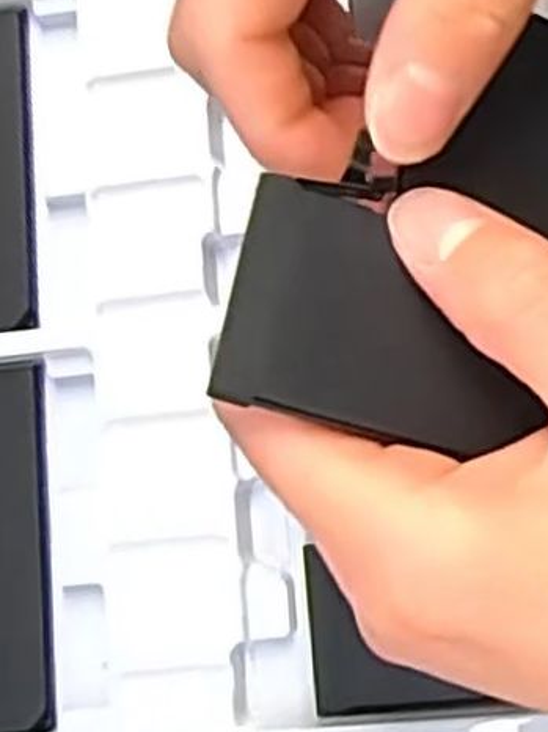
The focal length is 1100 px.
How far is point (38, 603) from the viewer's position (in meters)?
0.289

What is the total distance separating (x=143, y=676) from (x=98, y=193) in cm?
12.0

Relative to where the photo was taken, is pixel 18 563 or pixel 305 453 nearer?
pixel 305 453

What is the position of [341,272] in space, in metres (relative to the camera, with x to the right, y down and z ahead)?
(0.011, -0.016, 0.184)

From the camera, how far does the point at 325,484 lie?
0.578 ft

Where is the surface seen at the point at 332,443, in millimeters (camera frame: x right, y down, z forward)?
(10, 12, 179)

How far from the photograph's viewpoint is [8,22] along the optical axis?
0.996ft

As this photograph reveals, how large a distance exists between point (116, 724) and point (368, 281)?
0.143 m

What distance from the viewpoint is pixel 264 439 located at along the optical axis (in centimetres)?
18.5

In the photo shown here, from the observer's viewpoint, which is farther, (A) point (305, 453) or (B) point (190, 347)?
(B) point (190, 347)

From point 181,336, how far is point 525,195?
10.3 centimetres

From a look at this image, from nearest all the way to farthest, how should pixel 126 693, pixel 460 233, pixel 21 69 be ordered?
1. pixel 460 233
2. pixel 126 693
3. pixel 21 69

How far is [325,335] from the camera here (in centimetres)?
18.2

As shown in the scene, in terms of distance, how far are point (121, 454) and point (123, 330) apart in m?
0.031

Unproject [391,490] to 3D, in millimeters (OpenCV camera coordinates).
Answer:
(18, 19, 171)

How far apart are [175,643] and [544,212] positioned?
13.7cm

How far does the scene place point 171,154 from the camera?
11.16 inches

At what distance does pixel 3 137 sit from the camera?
0.303 meters

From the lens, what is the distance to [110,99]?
289 mm

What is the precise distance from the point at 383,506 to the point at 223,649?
11.3 cm

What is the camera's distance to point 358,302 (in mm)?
184

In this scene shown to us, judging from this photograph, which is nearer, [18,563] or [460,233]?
[460,233]

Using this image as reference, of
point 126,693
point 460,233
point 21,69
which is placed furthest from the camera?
point 21,69
